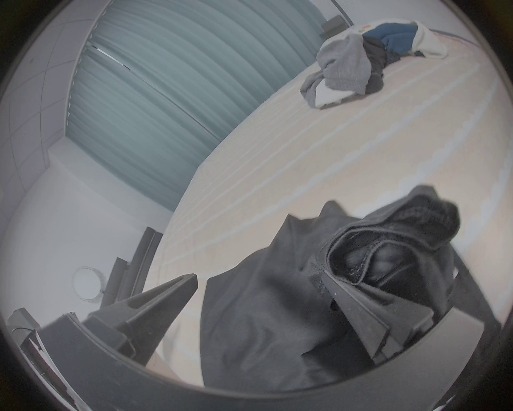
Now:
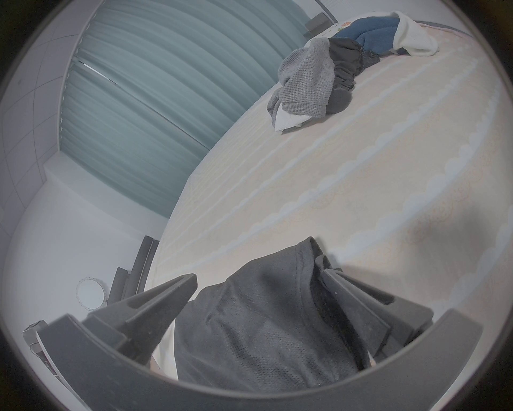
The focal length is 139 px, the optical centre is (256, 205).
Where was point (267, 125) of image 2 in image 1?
[299, 105]
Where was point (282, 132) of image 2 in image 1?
[321, 108]
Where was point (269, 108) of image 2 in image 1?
[303, 90]
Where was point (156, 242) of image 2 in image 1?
[159, 234]
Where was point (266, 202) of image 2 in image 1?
[324, 156]
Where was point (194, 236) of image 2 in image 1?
[222, 209]
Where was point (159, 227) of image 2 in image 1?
[163, 219]
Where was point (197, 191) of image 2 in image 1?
[214, 173]
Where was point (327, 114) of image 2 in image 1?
[366, 93]
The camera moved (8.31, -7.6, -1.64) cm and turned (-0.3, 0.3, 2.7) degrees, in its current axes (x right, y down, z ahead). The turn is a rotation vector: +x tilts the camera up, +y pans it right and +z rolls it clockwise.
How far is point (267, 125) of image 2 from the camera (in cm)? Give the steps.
Same point in image 1: (299, 105)
Lens distortion: too large to triangulate
Depth ≈ 39.1 cm
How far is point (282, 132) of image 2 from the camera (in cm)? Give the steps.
Same point in image 1: (321, 108)
Lens distortion: too large to triangulate
Depth ≈ 28.9 cm
